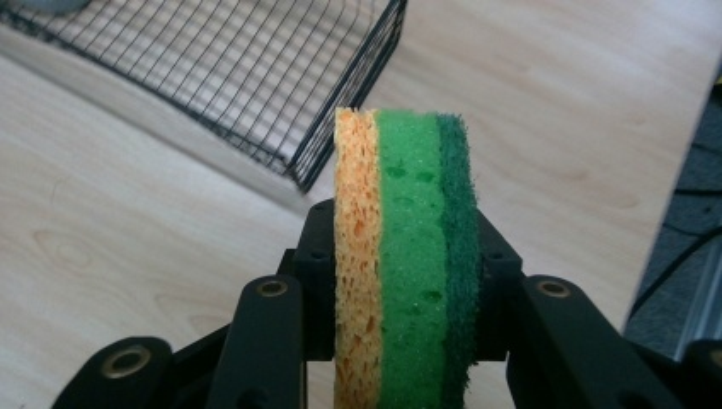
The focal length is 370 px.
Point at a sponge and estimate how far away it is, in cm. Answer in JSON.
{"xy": [404, 218], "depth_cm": 7.2}
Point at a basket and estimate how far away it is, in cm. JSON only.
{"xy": [254, 63], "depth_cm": 28.4}
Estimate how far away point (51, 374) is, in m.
0.240
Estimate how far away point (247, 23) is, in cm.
29.0
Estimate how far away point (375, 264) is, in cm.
7.0
